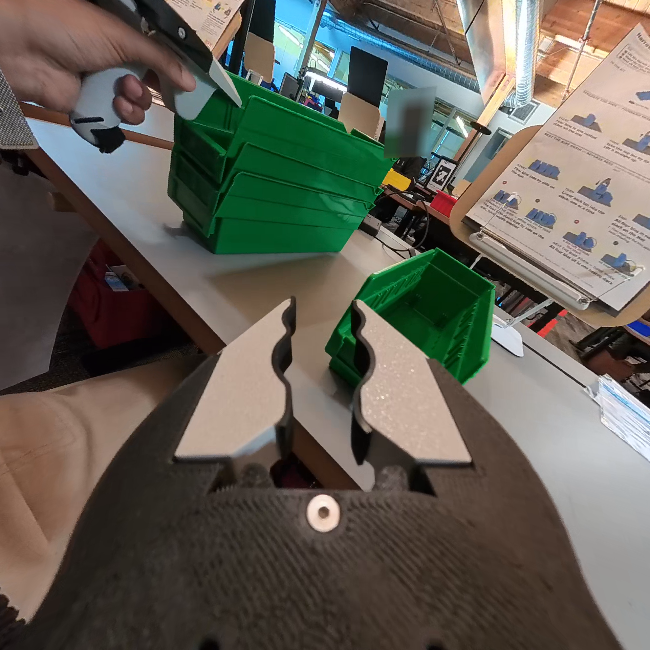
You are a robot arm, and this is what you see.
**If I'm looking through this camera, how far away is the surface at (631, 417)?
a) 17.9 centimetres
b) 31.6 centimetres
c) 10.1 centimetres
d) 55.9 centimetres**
d

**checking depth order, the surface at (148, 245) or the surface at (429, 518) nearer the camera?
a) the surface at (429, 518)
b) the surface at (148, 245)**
a

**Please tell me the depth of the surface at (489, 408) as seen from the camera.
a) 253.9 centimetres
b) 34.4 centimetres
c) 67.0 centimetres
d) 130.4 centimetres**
b

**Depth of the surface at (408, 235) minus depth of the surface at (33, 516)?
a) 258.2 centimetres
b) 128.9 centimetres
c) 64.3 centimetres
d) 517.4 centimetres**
a

